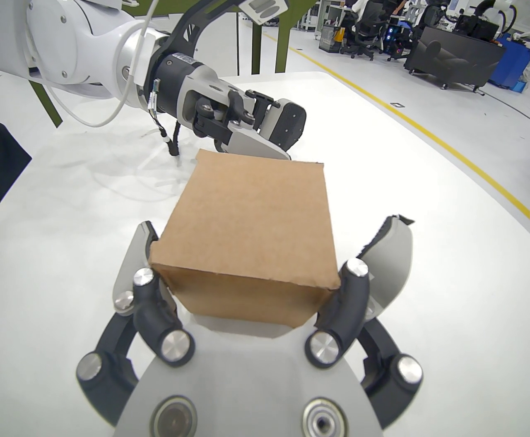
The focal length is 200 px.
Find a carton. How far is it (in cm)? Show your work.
Pixel: (252, 224)
Edges: (163, 229), (334, 249)
Size in pixels = √((334 − 163)² + (249 − 229)²) = 172 px
True size ≈ 7.8 cm
Distance from the camera = focal length × true size / size in pixels = 200 × 7.8 / 172 = 9.1 cm
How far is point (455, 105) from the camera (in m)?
2.084
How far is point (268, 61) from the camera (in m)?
2.824
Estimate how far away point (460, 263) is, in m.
0.162
